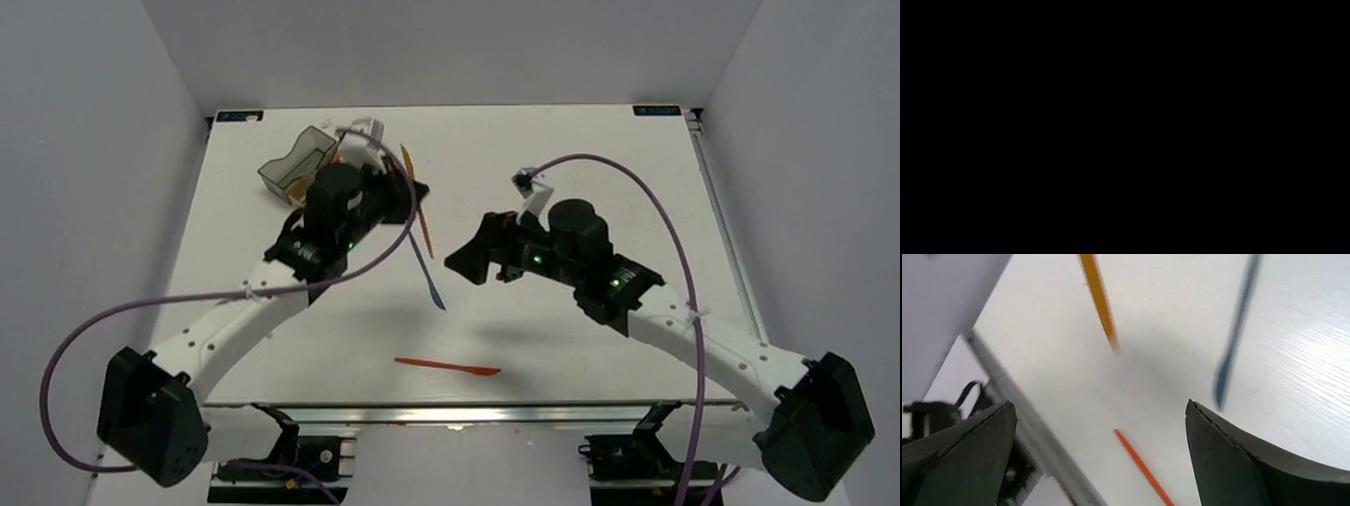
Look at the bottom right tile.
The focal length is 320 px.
Query: Looking at this frame, should the TCP go left to align with the red-orange utensil located at <1154, 486>?
A) Yes B) No
Result: B) No
Query: The blue utensil located at <1236, 324>: still ahead of the fingertips after they advance 3 in in the direction they face?
A) Yes B) No
Result: A) Yes
Query: Is the target, the blue utensil located at <1236, 324>, left or right of where the fingers are?
A) right B) left
Result: A) right
Query: Would a 0.9 in advance of the TCP along its approach vector fall short of the red-orange utensil located at <1154, 486>?
A) No B) Yes
Result: B) Yes
